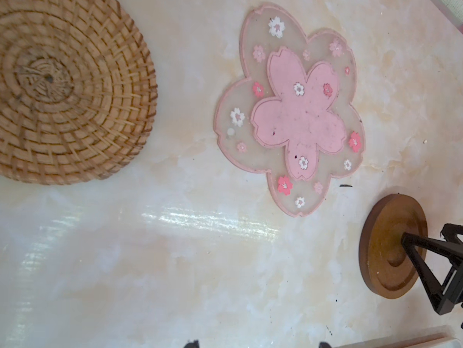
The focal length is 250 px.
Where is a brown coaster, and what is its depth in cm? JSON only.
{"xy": [398, 214], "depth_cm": 27.9}
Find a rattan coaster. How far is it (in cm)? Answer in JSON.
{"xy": [27, 70], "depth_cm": 13.1}
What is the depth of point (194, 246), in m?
0.183
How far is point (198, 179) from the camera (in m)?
0.180
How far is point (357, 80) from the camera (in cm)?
24.5
